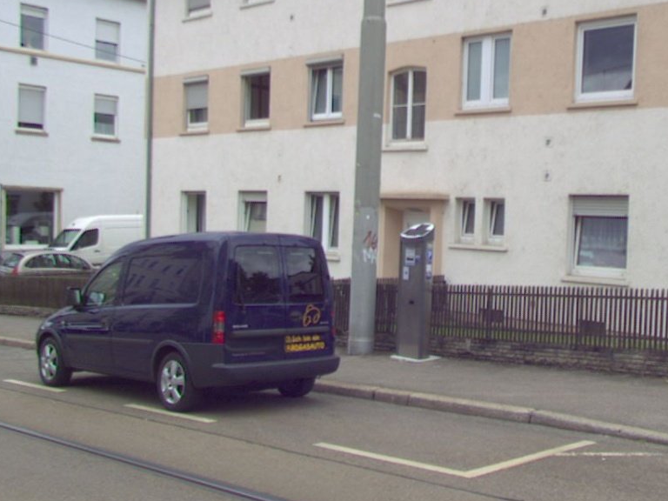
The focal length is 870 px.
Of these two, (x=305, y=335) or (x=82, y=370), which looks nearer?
(x=305, y=335)

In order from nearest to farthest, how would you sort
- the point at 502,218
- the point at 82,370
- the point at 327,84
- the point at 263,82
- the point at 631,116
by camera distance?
the point at 82,370 → the point at 631,116 → the point at 502,218 → the point at 327,84 → the point at 263,82

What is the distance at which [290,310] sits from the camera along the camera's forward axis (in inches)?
345

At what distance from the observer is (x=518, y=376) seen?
984 cm

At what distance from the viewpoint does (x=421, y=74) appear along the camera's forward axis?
18.2 m

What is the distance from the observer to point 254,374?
27.5ft

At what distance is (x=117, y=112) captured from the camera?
39.8 meters

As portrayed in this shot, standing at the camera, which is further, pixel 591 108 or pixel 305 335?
pixel 591 108

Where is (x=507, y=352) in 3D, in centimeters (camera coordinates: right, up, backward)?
(219, -125, -1070)

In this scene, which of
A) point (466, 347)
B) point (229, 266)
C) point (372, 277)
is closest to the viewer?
point (229, 266)

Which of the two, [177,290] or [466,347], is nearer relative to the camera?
[177,290]

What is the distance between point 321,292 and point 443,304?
2.81 metres

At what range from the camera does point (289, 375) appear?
868 cm

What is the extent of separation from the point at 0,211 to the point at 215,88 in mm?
16481

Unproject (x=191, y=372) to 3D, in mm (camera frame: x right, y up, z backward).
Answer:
(-1320, -1128, -8462)

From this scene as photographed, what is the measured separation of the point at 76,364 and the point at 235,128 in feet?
39.6

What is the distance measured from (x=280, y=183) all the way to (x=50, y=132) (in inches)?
818

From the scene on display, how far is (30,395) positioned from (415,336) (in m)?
5.73

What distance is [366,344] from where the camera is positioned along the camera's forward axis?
1186 cm

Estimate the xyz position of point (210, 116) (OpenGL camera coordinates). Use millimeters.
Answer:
(-3053, 3278, -22501)

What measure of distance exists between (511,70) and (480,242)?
3105mm

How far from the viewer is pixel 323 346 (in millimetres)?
9105

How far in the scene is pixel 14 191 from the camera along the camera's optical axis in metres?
37.0
